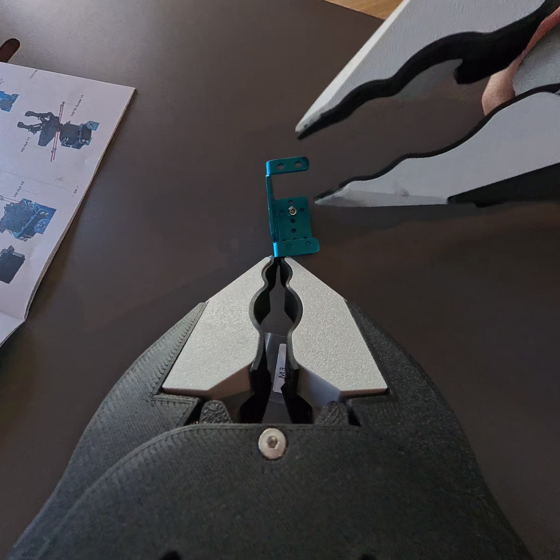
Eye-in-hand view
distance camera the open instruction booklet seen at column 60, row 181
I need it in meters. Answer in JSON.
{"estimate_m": 0.195}
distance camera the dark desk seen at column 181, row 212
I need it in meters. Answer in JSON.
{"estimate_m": 0.180}
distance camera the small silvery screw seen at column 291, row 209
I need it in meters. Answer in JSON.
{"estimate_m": 0.161}
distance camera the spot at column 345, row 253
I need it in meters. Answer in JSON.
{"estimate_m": 0.162}
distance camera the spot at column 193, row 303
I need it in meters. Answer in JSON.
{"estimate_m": 0.165}
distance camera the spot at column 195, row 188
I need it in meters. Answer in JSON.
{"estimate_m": 0.182}
